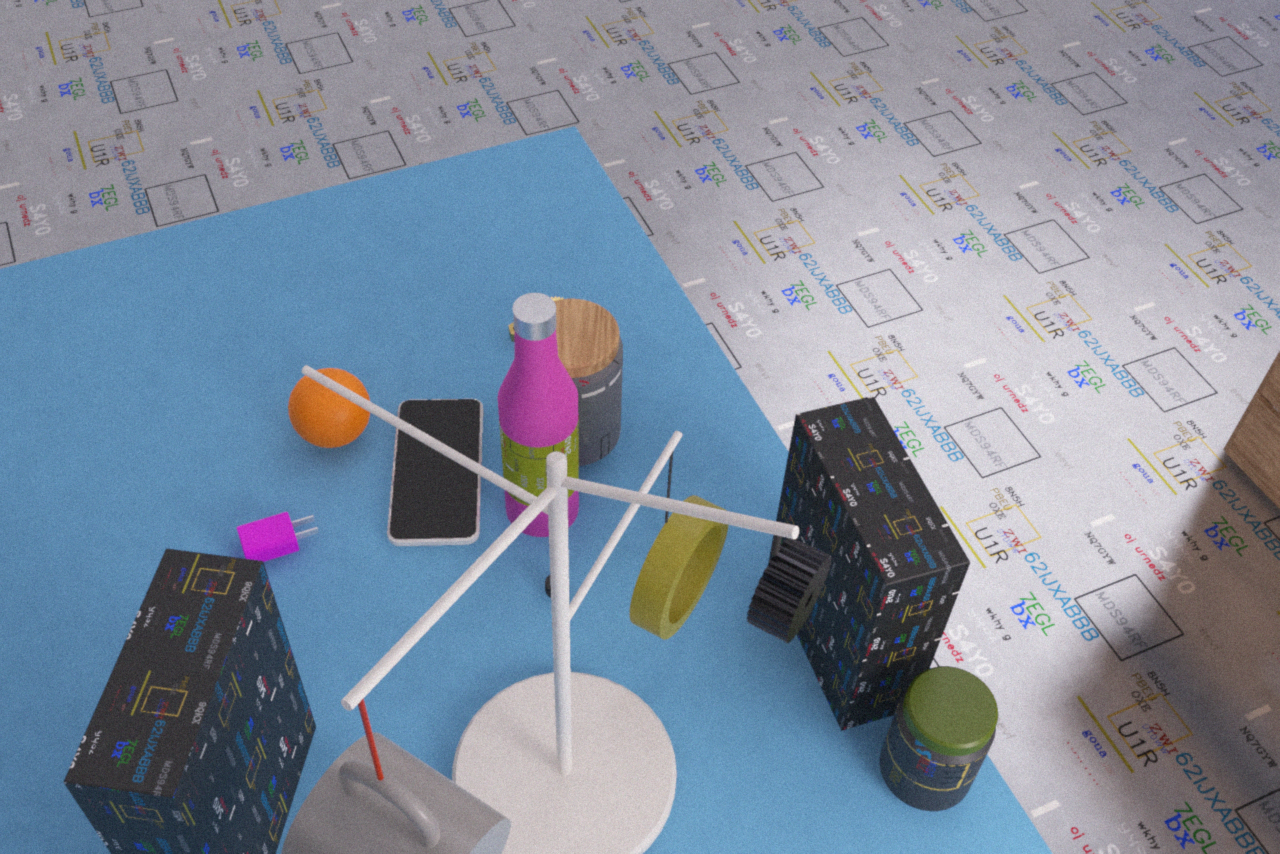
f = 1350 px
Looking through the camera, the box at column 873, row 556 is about 85 centimetres away.
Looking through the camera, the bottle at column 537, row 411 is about 98 centimetres away.
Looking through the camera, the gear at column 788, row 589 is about 63 centimetres away.
